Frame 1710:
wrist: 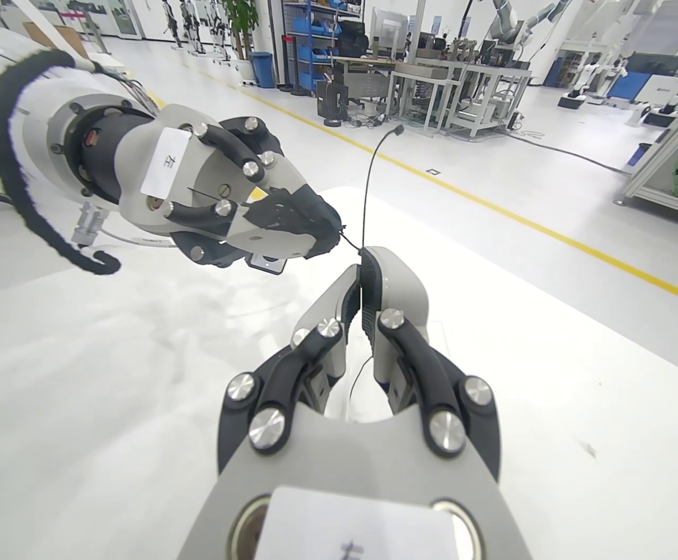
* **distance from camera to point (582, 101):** 4.5 m
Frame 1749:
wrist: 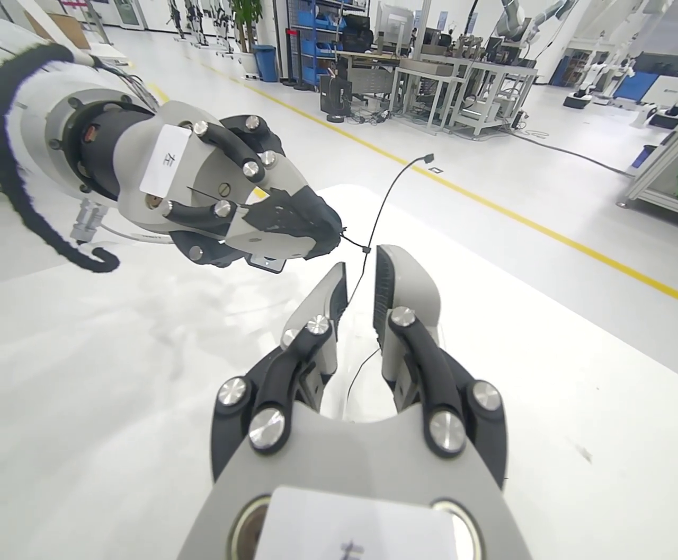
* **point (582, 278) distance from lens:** 1.4 m
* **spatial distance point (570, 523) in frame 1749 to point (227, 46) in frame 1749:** 7.5 m
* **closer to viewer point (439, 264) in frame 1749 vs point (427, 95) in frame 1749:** Point (439, 264) in frame 1749
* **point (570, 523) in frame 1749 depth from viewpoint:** 0.2 m
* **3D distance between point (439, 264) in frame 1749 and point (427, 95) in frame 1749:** 4.3 m
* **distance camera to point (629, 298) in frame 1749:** 1.4 m
